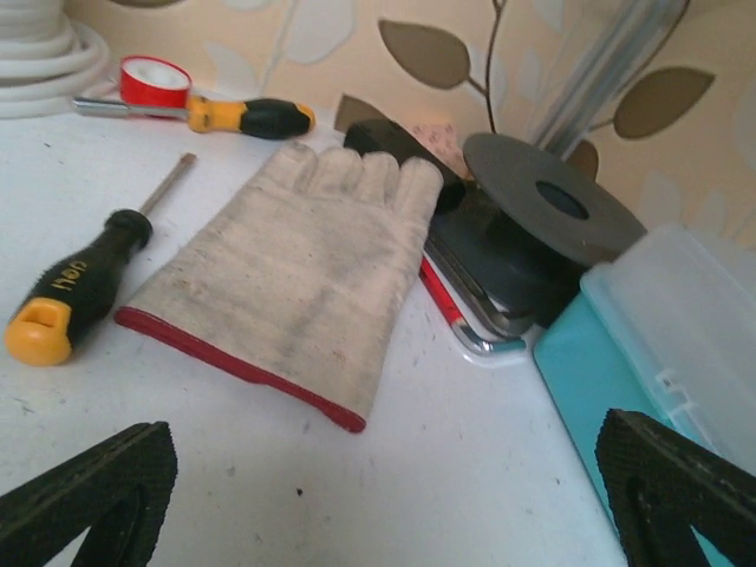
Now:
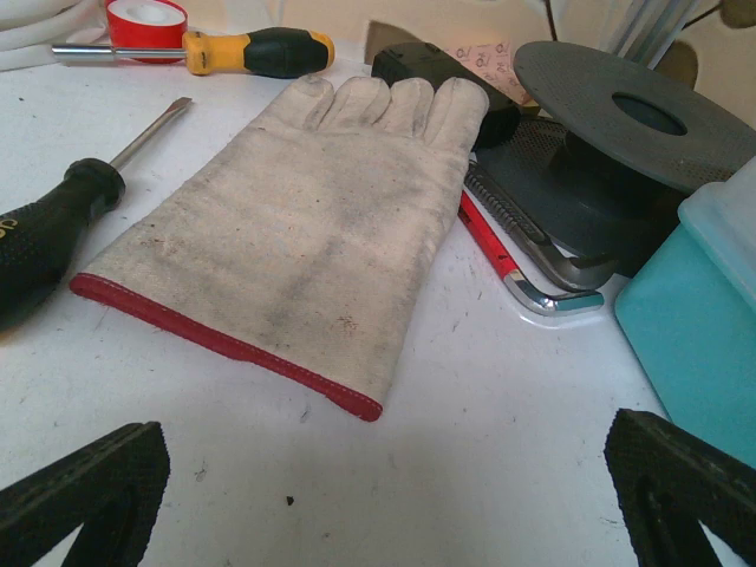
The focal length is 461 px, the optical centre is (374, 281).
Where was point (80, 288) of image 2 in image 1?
[126, 320]
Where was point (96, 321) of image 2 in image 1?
[136, 348]
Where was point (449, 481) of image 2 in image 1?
[414, 480]
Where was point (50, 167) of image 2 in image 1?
[80, 210]
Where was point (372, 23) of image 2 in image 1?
[344, 96]
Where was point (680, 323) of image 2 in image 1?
[580, 365]
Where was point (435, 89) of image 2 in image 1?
[399, 164]
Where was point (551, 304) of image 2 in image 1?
[487, 346]
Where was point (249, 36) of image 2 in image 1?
[246, 104]
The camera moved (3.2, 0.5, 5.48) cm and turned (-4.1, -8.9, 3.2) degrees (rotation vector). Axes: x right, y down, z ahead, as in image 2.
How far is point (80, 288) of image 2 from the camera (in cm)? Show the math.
Same point in image 1: (126, 320)
Lens distortion: small
Without the rotation = (126, 320) rotated by (4.1, 8.9, -3.2) degrees = (214, 296)
Shift in x = 214 - 80 = 134 px
Pixels from centre = 214 - 374 = -160 px
Depth = (focal length * move right - pixels from centre * move ahead) / shift = (461 * 3.2 - (-160) * 5.48) / 134 = (1475.2 - (-876.8)) / 134 = 2352 / 134 = 17.6 cm
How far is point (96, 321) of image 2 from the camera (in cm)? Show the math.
Same point in image 1: (136, 348)
Lens distortion: small
Without the rotation = (136, 348) rotated by (4.1, 8.9, -3.2) degrees = (225, 322)
Shift in x = 225 - 96 = 129 px
Pixels from centre = 225 - 374 = -149 px
Depth = (focal length * move right - pixels from centre * move ahead) / shift = (461 * 3.2 - (-149) * 5.48) / 129 = (1475.2 - (-816.52)) / 129 = 2291.72 / 129 = 17.8 cm
